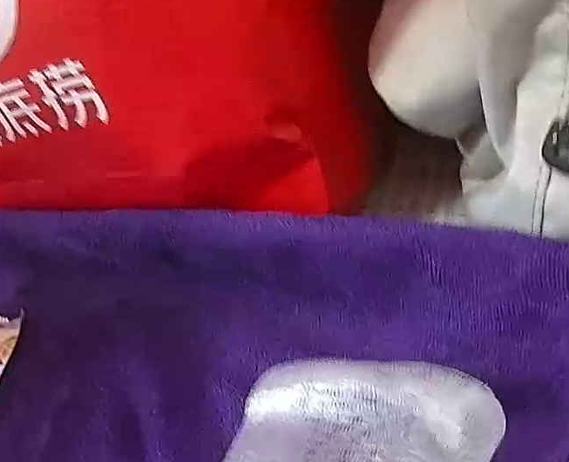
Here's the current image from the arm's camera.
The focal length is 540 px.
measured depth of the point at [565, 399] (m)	0.12
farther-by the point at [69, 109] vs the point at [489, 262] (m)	0.03
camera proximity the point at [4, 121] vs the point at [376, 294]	point at [376, 294]
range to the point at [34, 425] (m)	0.19
